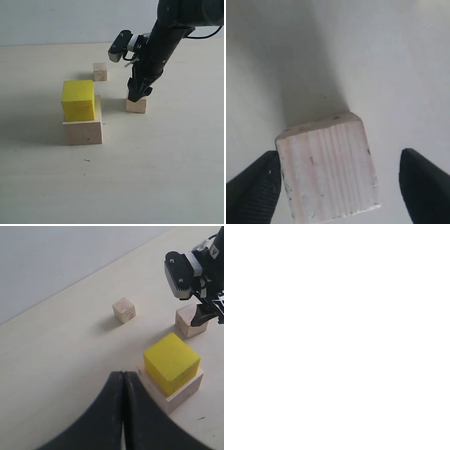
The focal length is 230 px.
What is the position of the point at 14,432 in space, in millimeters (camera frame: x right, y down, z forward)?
(-187, 182, 466)

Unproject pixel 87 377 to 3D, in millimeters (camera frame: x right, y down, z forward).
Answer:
(-52, 84, 500)

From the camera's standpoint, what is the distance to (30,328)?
609 millimetres

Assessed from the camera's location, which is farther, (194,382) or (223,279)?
(194,382)

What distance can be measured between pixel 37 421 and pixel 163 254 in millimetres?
551

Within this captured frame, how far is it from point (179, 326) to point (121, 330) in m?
0.134

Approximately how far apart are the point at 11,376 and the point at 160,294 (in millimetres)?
407

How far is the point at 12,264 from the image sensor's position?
1.780 feet

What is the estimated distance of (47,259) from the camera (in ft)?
1.905

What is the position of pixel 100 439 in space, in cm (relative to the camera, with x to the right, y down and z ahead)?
(-0.3, 2.7, 6.3)

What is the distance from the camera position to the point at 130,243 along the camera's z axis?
690 mm

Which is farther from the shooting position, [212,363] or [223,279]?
[212,363]

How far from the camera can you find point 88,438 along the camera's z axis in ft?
0.212

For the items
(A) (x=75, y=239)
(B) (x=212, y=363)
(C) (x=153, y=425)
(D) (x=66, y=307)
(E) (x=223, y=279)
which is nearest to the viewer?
(C) (x=153, y=425)

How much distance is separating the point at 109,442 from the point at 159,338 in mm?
469

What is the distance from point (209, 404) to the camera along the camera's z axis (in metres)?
0.423

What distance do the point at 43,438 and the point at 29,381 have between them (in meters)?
0.129

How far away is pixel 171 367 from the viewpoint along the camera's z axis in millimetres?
325

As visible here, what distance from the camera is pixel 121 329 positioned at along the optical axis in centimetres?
55.1

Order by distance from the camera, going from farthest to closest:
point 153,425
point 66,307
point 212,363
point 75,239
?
point 66,307 → point 75,239 → point 212,363 → point 153,425

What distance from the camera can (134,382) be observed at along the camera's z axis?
103 mm

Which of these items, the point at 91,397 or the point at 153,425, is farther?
the point at 91,397

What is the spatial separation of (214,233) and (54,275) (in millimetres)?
499
